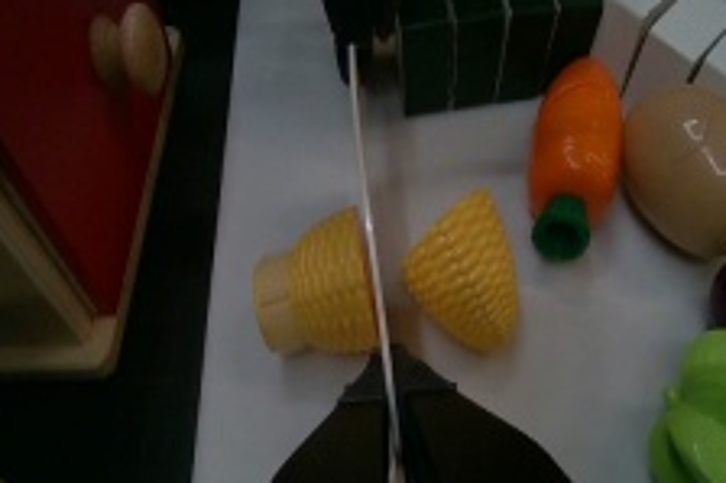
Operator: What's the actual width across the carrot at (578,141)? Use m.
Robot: 0.034 meters.
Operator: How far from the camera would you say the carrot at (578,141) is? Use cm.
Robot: 20.3 centimeters.
